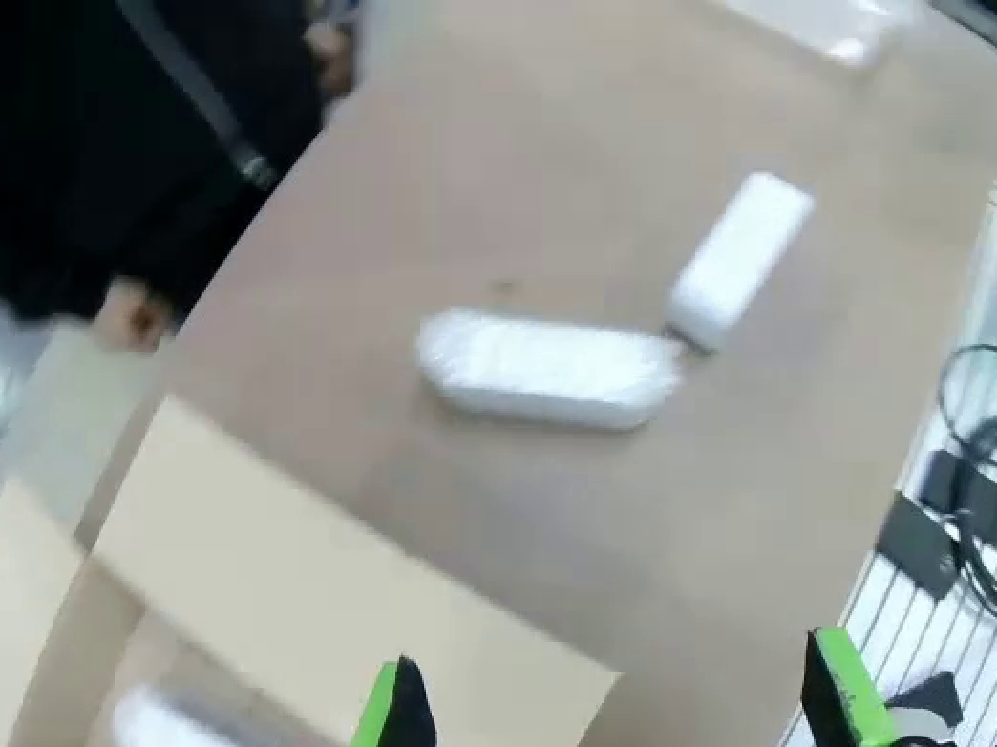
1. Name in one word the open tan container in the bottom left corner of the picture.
Box
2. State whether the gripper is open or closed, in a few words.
The gripper is open.
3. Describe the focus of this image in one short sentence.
The image is blurry, with soft edges on most objects.
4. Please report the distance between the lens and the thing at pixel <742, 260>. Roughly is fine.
47 cm
